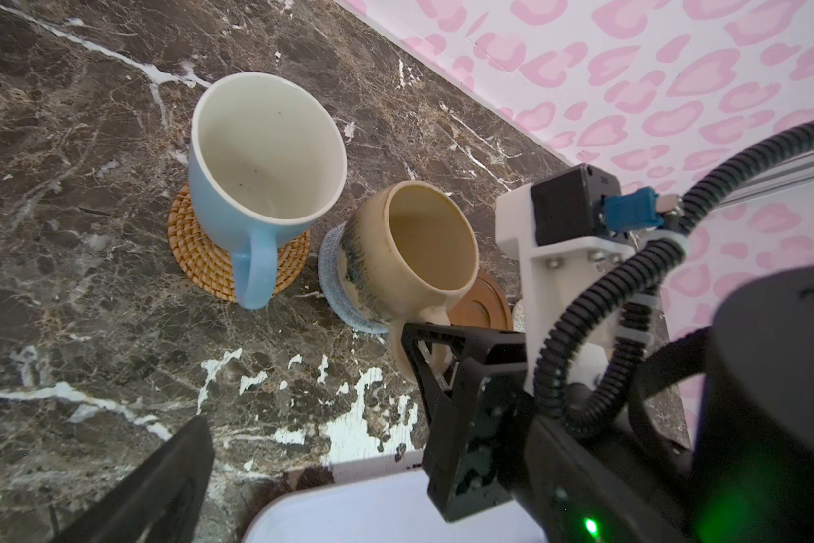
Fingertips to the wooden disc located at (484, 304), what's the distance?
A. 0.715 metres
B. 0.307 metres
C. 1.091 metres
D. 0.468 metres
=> B
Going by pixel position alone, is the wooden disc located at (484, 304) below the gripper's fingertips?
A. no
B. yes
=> A
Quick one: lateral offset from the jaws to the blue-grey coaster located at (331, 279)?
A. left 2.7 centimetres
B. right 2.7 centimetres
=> A
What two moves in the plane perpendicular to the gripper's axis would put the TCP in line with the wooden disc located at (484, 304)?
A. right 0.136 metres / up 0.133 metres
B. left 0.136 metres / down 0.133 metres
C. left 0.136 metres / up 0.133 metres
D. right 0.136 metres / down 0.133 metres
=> D
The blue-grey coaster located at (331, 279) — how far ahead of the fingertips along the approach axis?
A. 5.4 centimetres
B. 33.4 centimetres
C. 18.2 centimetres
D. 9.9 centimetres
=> C
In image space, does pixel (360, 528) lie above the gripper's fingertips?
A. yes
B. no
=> B
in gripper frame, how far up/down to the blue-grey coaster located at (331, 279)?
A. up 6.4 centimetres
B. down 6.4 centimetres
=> B
